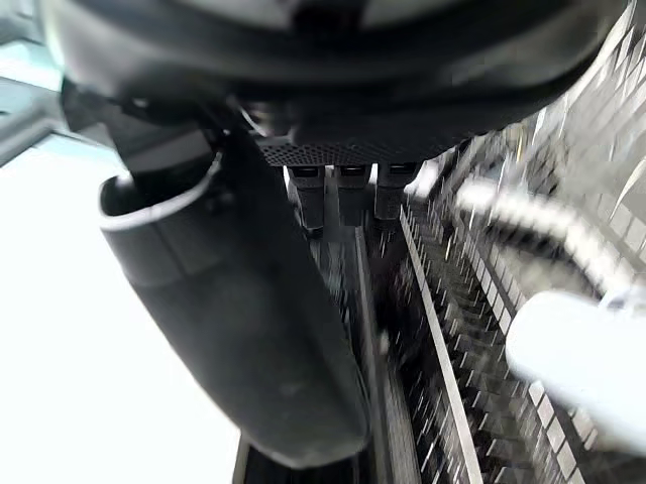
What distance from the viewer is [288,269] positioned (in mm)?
60

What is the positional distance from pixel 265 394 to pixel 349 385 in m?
0.024

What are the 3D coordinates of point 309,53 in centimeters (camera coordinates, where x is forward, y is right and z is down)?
(4.3, -0.3, -2.7)

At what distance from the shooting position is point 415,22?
0.042m

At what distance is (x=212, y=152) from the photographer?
0.052 meters

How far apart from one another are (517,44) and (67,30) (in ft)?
0.213

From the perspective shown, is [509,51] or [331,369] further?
[331,369]

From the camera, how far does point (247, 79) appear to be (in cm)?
4.6

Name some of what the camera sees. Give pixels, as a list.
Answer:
- cup [585, 357]

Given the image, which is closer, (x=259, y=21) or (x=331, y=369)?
(x=259, y=21)

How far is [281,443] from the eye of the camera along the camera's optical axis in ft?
0.248

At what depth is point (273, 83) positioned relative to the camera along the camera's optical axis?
1.84 inches

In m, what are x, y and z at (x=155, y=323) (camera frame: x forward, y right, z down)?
(0.058, -0.032, 0.015)

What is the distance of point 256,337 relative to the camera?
2.36 inches

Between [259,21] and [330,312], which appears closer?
[259,21]

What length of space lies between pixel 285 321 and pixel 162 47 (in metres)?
0.048

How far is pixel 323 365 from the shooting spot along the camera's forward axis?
71 mm

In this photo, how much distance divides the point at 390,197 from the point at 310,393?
0.098m
